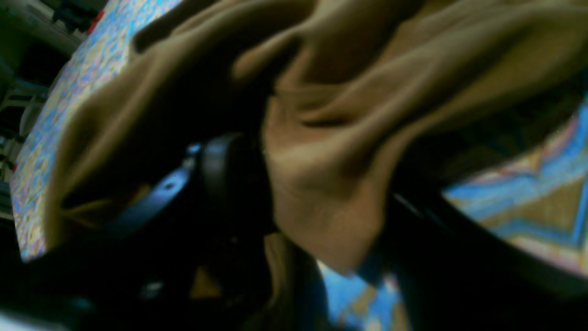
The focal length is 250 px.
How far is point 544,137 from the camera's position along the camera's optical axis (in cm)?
7.6

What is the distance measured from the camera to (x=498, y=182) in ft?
0.260

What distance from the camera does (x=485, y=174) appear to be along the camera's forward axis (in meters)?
0.081

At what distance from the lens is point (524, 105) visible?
8.1 cm

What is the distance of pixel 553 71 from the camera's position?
7.7cm

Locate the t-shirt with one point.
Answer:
(367, 92)

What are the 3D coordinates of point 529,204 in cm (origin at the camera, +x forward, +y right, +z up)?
(7.4, 7.0, -1.1)

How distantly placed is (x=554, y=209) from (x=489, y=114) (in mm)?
32

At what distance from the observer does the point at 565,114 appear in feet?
0.245

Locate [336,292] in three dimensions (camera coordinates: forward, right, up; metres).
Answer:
(0.089, 0.015, -0.045)

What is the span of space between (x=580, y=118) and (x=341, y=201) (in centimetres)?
7.4

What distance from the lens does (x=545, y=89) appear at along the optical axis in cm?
7.9

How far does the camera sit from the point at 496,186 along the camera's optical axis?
7.9cm

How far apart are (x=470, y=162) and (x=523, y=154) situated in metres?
0.014
